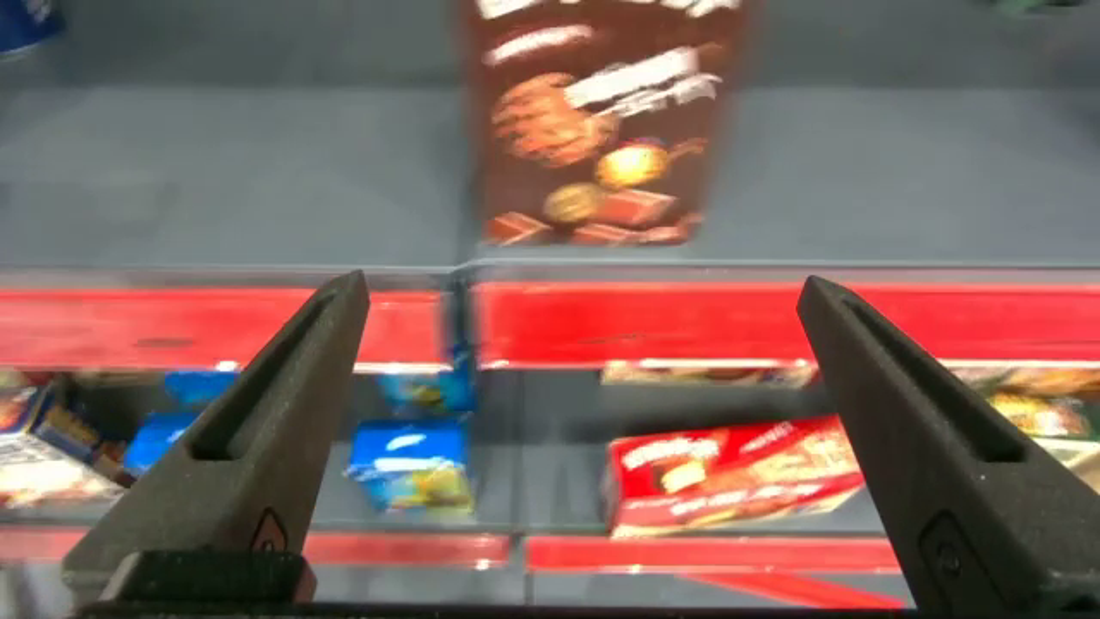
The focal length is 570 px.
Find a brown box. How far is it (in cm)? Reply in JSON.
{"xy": [602, 74], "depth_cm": 18.3}
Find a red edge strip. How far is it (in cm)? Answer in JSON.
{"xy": [475, 551], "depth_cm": 56.0}
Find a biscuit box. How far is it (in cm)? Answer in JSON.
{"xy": [700, 478], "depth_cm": 47.8}
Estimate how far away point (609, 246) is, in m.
0.247
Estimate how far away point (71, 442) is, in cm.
50.5
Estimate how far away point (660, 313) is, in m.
0.245
